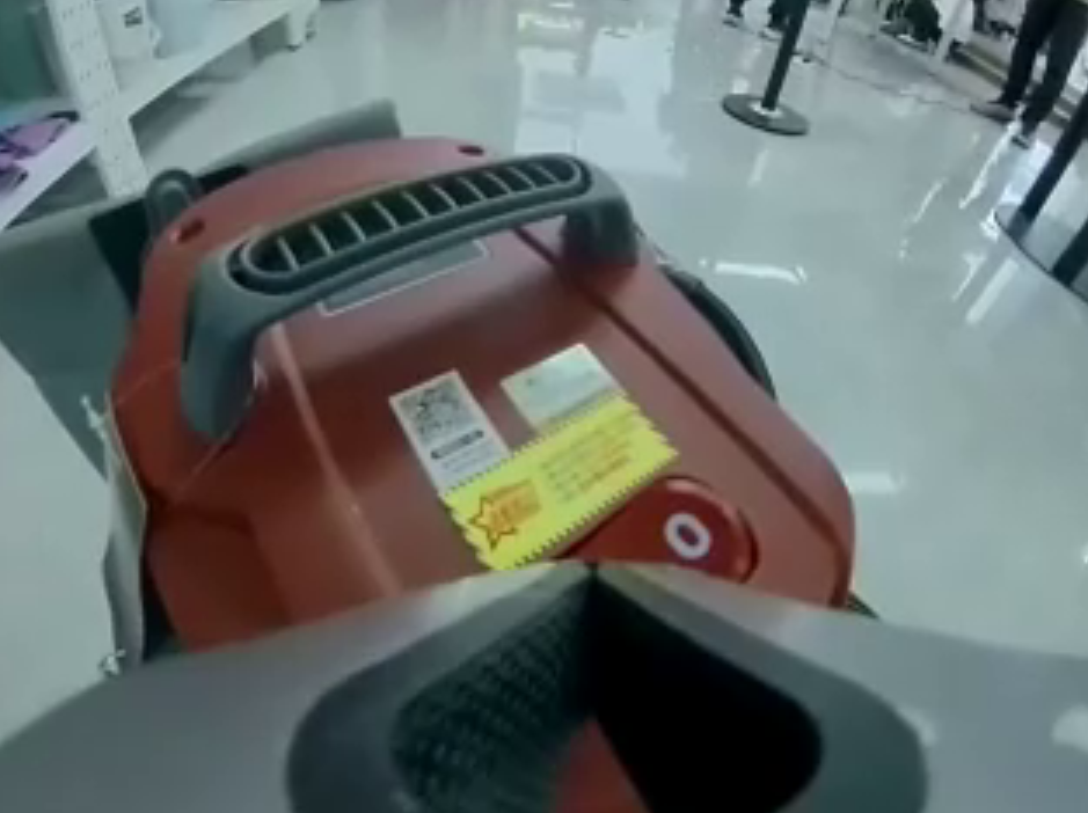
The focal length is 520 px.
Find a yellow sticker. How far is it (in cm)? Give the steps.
Pixel: (592, 460)
Edge pixels: (467, 541), (651, 428)
Size in the image = sqrt((651 - 467)^2 + (541 - 428)^2) = 216 px
Physical size ≈ 5.6 cm
Depth = focal length * physical size / size in the image = 520 * 5.6 / 216 = 13.5 cm
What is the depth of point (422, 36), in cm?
168.8
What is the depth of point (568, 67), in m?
1.595
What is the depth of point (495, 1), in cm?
224.8
